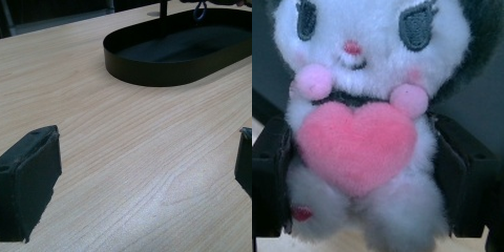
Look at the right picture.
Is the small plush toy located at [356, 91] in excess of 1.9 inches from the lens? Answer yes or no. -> yes
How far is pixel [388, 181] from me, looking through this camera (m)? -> 0.078 meters
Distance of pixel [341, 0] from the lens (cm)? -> 6.8 centimeters
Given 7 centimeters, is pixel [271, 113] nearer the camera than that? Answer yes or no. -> no
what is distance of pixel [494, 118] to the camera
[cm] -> 18.5 centimeters
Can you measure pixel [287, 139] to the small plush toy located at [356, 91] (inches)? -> 1.0 inches
